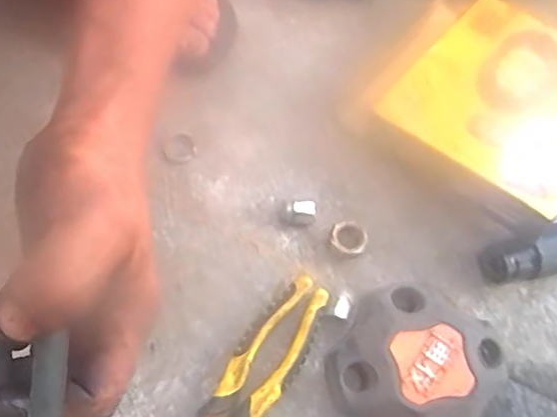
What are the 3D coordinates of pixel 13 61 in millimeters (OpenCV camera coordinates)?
(-242, -134, 509)

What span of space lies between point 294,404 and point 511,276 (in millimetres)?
199

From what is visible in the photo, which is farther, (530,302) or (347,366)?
(530,302)

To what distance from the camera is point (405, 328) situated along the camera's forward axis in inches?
17.46

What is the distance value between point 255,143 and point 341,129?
8.4cm

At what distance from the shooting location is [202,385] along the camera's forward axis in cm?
43.0

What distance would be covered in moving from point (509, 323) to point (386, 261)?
11.0cm

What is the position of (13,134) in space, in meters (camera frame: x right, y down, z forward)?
(-0.232, -0.065, 0.480)

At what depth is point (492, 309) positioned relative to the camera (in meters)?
0.502

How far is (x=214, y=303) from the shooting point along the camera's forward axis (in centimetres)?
45.2

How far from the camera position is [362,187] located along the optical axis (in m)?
0.524

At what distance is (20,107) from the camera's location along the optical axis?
19.33 inches

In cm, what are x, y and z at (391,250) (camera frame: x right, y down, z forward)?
(9.1, 3.8, 50.5)

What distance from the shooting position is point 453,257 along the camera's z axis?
20.12 inches

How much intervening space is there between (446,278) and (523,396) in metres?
0.108

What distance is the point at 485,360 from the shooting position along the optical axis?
1.461 feet

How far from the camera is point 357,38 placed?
59.3cm

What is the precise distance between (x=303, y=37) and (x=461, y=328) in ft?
0.993

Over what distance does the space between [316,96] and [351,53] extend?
0.199 feet

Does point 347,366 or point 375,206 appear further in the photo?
point 375,206
